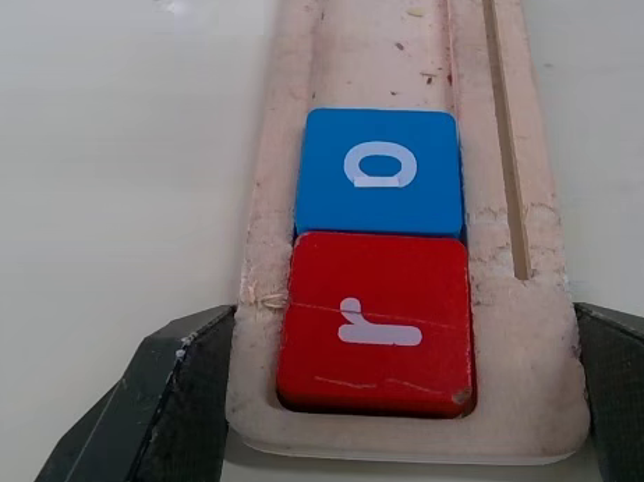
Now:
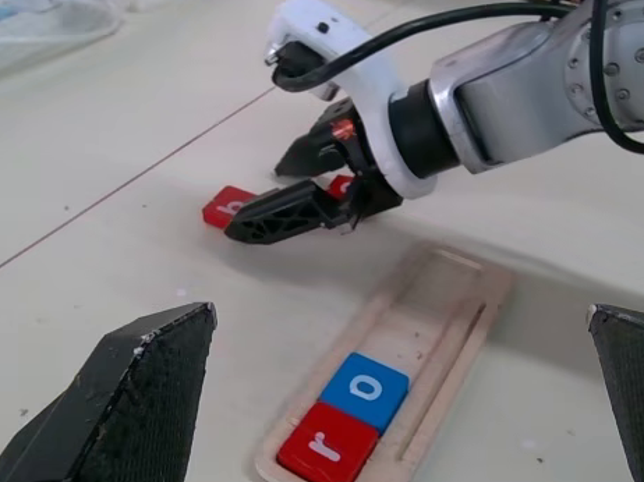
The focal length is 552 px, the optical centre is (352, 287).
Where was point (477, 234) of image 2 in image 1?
out of view
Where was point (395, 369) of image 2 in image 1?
moved
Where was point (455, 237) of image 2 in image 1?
out of view
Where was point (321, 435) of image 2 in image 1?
moved
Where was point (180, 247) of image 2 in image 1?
out of view
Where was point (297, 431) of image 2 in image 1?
moved
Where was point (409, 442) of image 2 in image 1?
moved
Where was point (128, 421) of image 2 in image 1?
on the gripper
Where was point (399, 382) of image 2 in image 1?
moved
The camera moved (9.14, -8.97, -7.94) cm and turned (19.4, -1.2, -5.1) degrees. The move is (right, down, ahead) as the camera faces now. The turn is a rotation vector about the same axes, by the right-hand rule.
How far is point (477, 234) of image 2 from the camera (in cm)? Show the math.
Match in image 1: out of view, so can't triangulate
Estimated depth ≈ 33.0 cm
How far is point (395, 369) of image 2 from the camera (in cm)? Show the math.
Match in image 1: it moved, so can't triangulate
Estimated depth ≈ 24.7 cm
